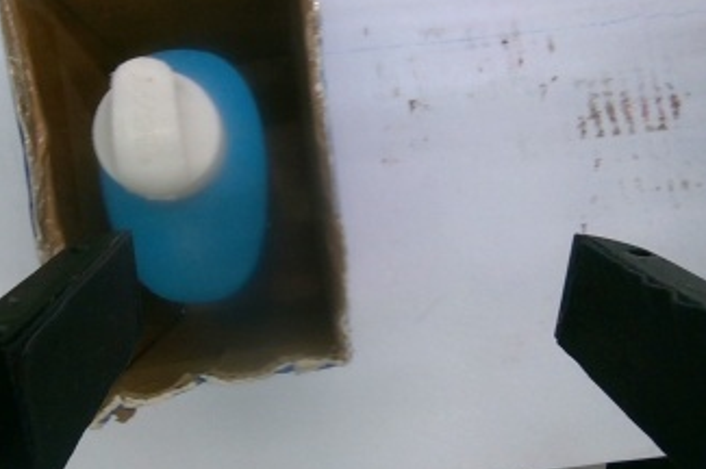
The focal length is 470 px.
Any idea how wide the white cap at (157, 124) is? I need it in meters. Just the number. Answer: 0.028
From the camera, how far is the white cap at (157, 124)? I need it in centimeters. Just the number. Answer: 11.3
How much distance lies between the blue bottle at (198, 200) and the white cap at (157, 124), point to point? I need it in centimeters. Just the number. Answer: 3.2
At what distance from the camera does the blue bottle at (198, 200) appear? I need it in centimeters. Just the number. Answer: 14.0
